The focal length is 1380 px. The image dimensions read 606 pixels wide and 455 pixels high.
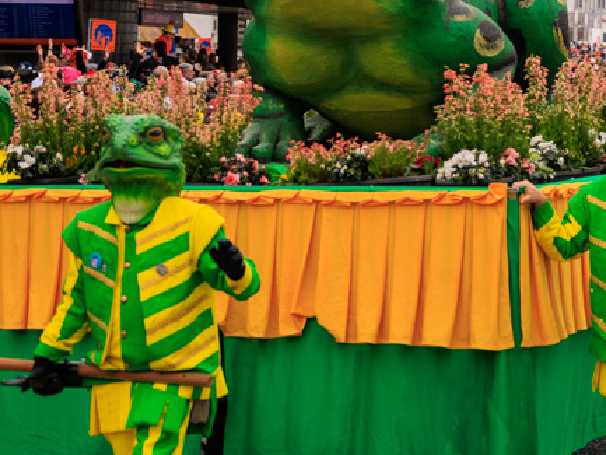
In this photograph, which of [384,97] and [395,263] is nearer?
[395,263]

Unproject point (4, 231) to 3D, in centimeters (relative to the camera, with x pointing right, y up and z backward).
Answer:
(-139, -2, -658)

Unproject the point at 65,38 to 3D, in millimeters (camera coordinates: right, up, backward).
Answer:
(-3764, 3007, -22146)

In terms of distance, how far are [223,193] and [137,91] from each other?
6.79 feet

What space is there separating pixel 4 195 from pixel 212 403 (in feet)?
5.33

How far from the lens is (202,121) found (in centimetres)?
711

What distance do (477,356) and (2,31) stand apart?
17.8 m

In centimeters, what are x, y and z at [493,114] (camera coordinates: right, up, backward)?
(87, 52, -625)

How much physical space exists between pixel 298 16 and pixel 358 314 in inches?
69.3

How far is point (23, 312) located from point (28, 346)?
0.56 ft

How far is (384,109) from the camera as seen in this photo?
7.27 metres

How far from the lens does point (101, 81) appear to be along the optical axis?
720 centimetres

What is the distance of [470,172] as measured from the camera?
5866 millimetres

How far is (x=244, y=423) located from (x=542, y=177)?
1720 mm

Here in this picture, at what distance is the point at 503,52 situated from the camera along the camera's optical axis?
7516mm

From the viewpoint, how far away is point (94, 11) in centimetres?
2508

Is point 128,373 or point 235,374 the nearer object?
point 128,373

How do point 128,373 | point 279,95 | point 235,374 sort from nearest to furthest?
point 128,373 < point 235,374 < point 279,95

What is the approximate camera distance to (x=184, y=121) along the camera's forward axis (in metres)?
6.88

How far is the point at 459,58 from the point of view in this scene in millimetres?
7174

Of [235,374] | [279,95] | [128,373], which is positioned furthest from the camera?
[279,95]

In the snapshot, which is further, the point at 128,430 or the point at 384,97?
the point at 384,97

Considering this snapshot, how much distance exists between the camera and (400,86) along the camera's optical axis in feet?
23.4
